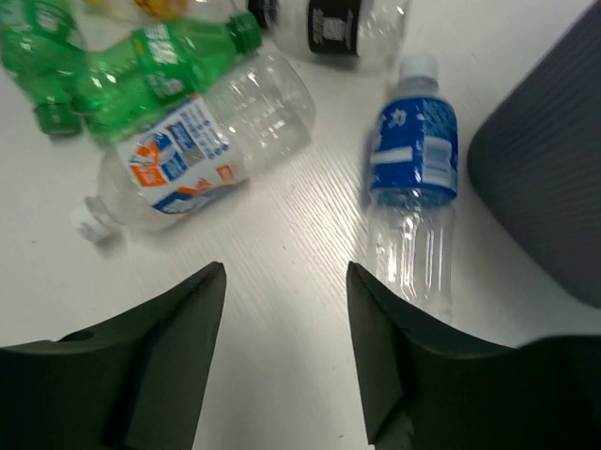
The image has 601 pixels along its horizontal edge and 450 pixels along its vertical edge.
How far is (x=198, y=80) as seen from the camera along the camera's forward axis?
29.2cm

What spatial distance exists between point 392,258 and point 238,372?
153 mm

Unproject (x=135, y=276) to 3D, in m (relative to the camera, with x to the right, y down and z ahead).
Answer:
(-0.136, 0.038, 0.302)

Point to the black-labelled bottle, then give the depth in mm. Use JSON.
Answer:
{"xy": [338, 23], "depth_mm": 284}

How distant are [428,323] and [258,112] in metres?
0.216

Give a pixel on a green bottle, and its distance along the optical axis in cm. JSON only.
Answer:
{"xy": [155, 70], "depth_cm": 27.2}

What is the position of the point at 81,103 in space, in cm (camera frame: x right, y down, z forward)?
(-16.9, -9.8, 27.9)

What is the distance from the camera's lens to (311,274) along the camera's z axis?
301mm

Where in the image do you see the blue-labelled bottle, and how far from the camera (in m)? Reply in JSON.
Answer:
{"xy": [412, 158], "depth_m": 0.251}

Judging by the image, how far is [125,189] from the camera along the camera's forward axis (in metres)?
0.251

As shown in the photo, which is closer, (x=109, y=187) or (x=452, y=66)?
(x=109, y=187)

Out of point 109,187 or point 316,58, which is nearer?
point 109,187

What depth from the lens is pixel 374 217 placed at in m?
0.307

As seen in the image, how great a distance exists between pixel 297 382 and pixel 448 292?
0.140 meters

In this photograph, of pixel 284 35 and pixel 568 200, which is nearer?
pixel 568 200

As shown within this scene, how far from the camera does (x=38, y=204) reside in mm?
312

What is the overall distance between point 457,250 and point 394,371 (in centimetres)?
25.3

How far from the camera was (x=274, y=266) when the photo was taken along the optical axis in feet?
0.991

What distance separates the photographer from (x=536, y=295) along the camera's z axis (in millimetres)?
296

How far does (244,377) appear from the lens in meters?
0.288
